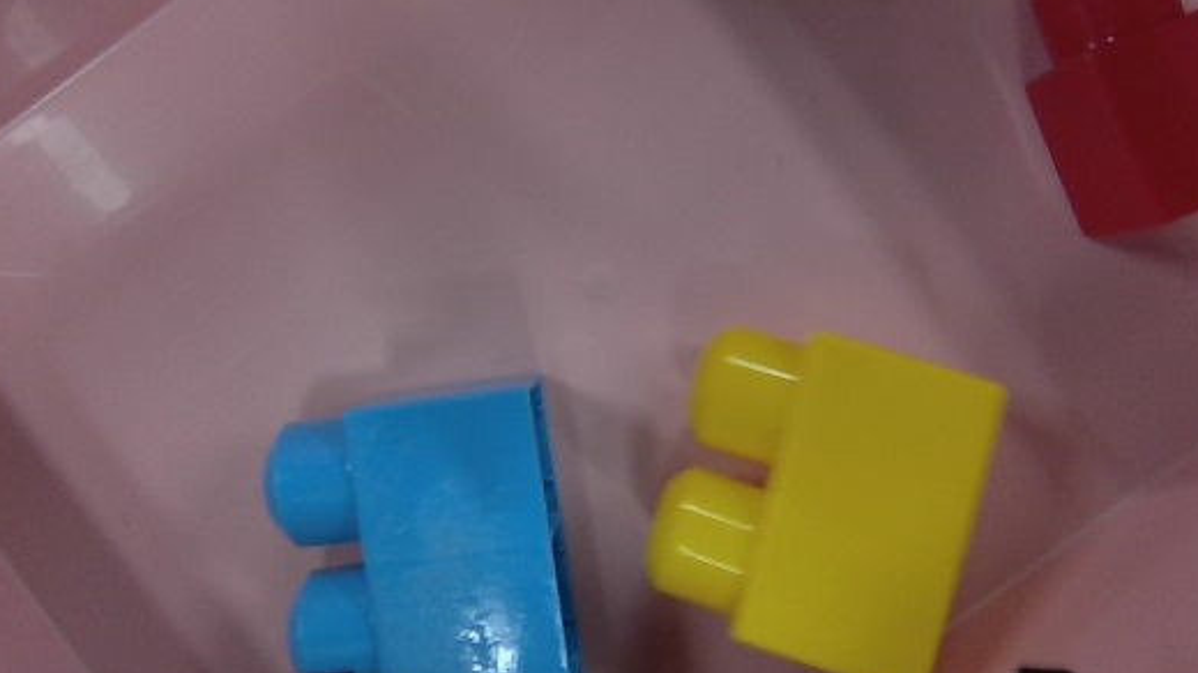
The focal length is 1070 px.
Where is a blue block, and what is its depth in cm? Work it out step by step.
Pixel: (450, 618)
Edges: (291, 651), (571, 611)
Span in pixels = √((571 - 291)² + (651 - 611)²) = 283 px
True span ≈ 5.8 cm
Distance = focal length × true span / span in pixels = 1070 × 5.8 / 283 = 21.9 cm
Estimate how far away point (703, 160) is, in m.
0.250
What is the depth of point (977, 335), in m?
0.249
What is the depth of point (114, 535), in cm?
25.1
